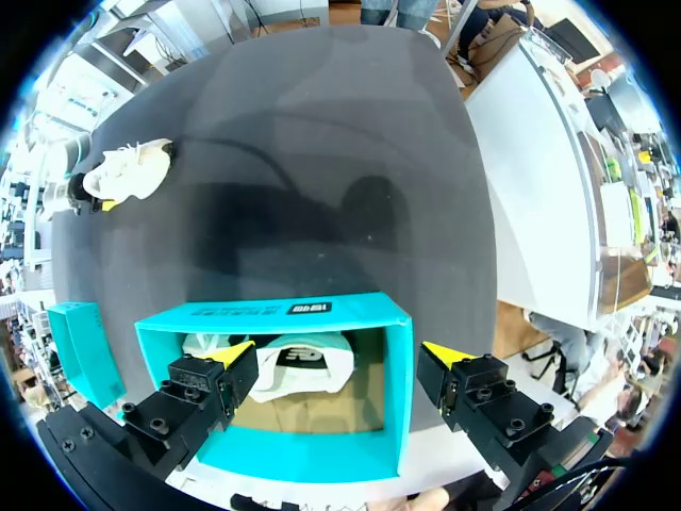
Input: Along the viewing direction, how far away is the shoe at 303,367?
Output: ~30.7 centimeters.
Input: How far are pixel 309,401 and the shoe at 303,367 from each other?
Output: ~11.6 centimeters.
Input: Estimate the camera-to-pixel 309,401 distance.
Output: ~35.9 centimeters.
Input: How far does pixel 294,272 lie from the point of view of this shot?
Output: ~35.3 centimeters.
